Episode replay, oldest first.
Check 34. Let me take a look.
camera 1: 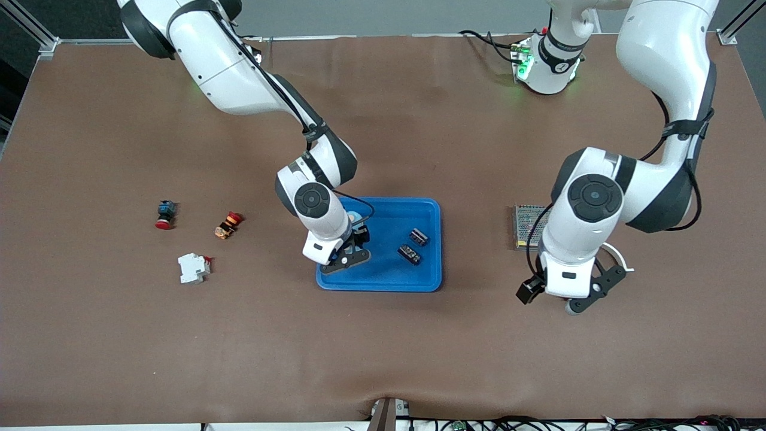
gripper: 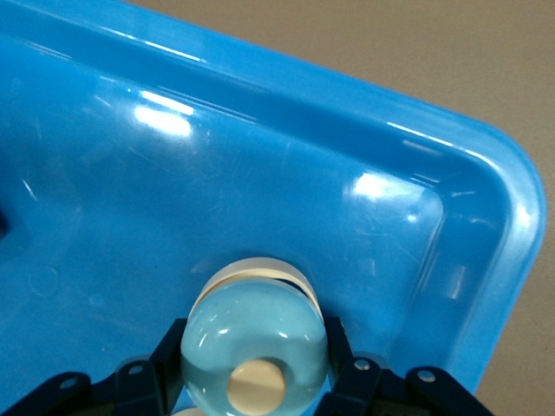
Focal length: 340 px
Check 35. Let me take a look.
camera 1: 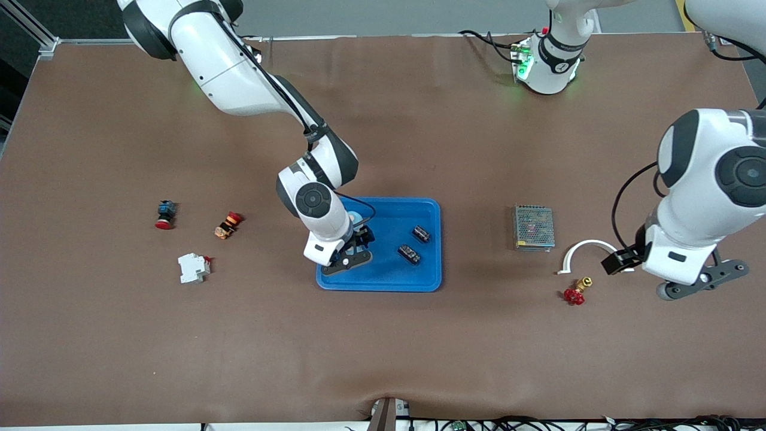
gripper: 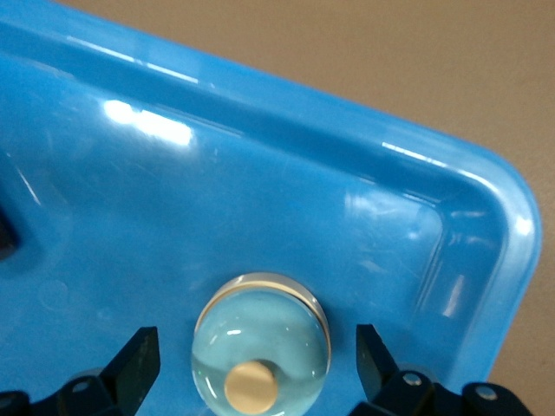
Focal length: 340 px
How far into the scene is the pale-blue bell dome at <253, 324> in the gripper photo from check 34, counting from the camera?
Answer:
11.5 centimeters
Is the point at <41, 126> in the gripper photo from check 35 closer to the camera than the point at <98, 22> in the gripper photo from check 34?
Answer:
no
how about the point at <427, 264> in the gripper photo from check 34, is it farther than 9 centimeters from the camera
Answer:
yes
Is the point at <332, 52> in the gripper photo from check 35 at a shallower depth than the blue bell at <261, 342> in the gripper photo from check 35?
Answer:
no
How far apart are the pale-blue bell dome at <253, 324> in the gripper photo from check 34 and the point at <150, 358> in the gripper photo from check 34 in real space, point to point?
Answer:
4.1 centimeters
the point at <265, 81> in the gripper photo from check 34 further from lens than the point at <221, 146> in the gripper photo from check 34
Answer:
no
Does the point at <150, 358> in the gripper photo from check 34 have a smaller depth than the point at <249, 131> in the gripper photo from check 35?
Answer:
yes
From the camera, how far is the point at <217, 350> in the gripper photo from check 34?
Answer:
11.3 centimeters
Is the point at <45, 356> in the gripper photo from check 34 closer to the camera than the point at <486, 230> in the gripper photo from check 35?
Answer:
no
